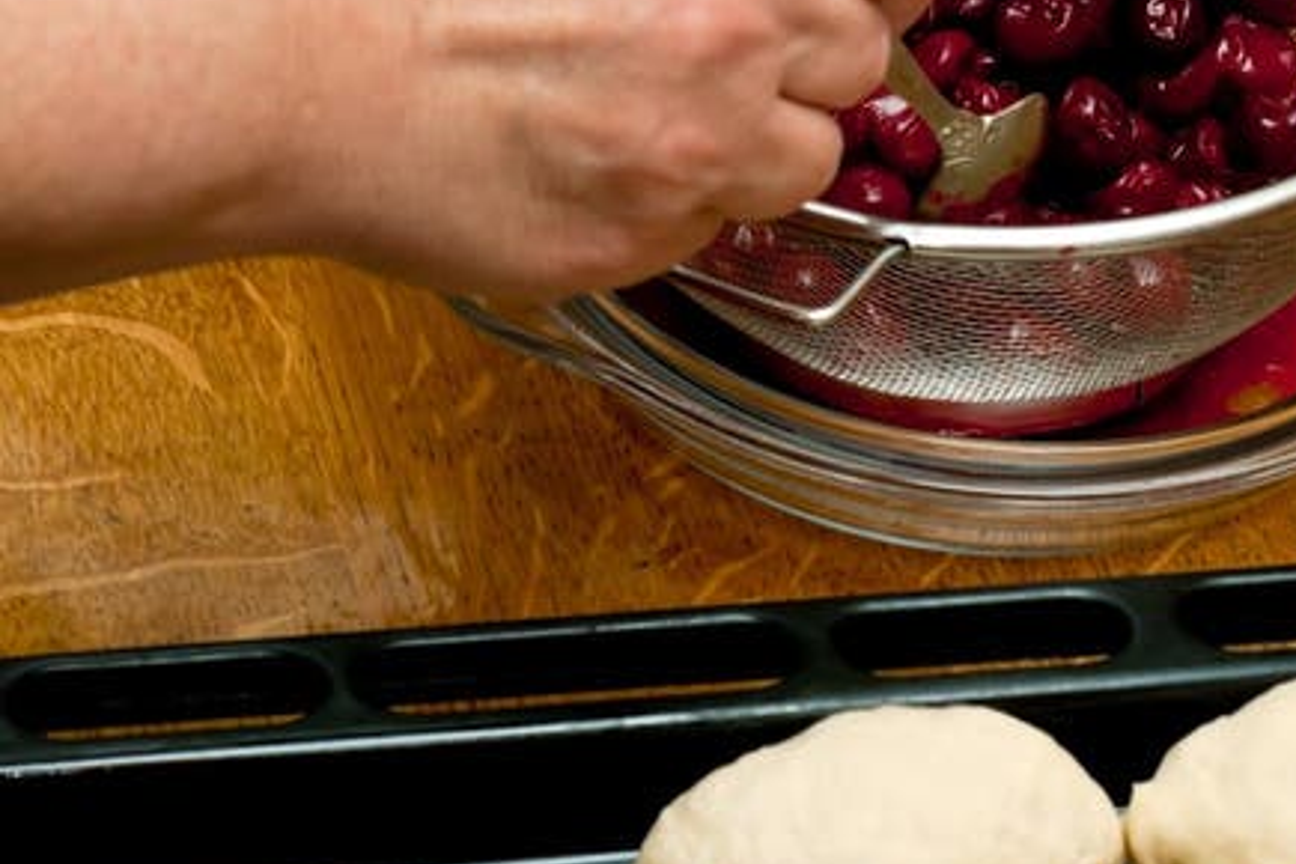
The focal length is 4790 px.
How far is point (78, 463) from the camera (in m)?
0.940
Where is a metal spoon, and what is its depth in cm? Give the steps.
Location: (969, 135)
Endpoints: (889, 72), (1017, 171)
Span in pixels = sqrt((1017 - 889)^2 + (171 - 72)^2) = 162 px
True span ≈ 3.2 cm
Distance = focal length * true span / span in pixels = 4790 * 3.2 / 162 = 94.6 cm
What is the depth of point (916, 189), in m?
0.937
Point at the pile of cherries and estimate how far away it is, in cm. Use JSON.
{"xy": [1082, 16], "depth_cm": 94.6}
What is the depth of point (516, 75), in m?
0.817
